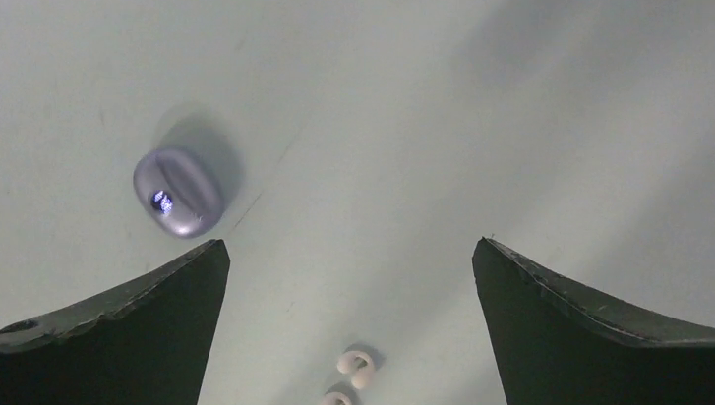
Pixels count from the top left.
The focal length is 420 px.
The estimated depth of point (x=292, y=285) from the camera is 0.302 m.
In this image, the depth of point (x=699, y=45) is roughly 0.300 m.
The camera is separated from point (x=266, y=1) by 0.282 m.
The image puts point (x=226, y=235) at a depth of 0.296 m.
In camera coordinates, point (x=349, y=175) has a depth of 0.296 m.
